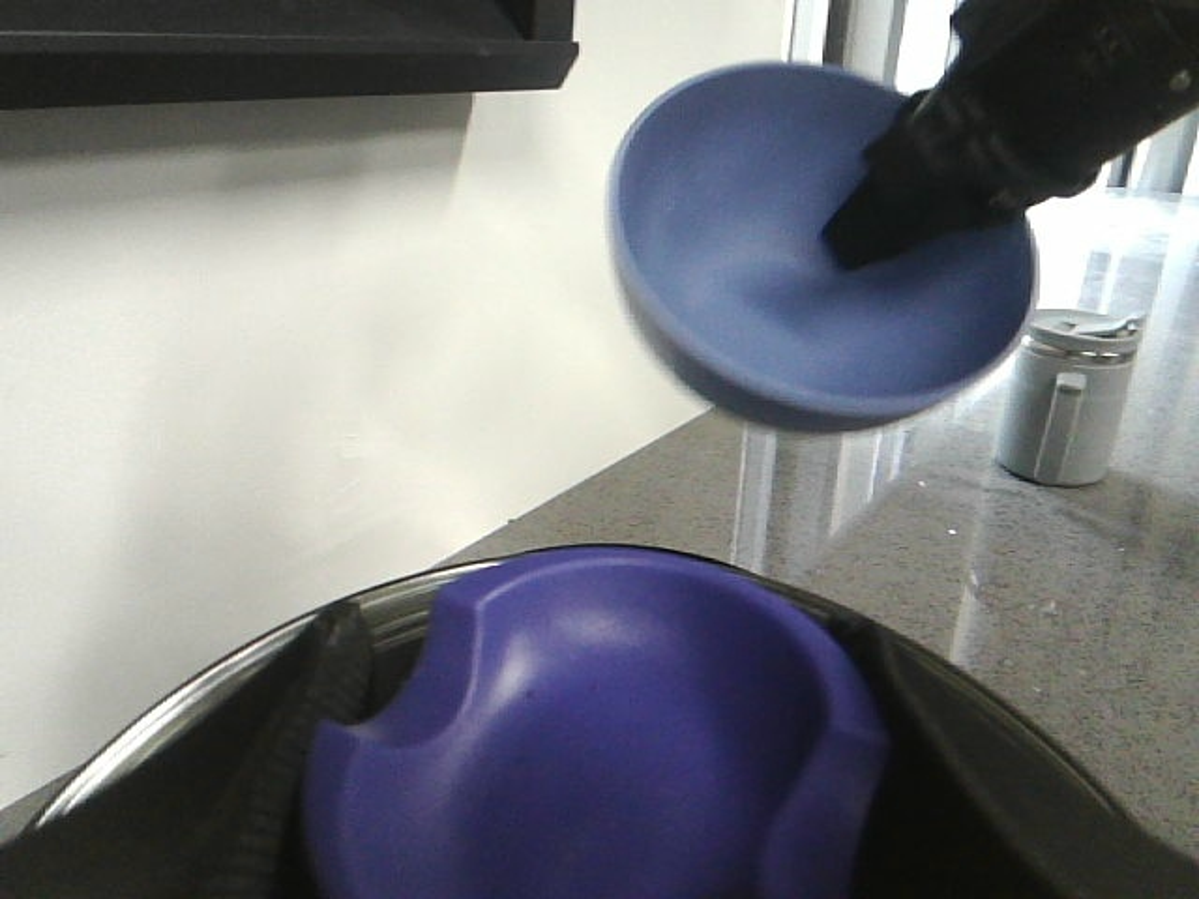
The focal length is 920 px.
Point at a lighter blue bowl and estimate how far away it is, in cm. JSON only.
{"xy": [739, 163], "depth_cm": 37.0}
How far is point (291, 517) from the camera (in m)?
0.493
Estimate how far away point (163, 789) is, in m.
0.066
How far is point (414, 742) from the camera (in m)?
0.085
